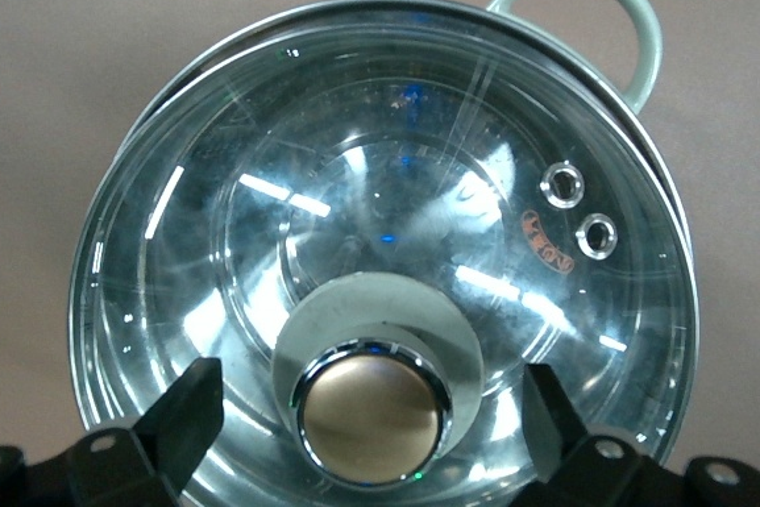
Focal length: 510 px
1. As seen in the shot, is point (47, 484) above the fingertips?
no
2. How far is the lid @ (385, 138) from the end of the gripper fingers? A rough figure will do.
123 mm
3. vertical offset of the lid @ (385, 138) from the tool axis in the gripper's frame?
up 83 mm
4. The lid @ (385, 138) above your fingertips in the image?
yes
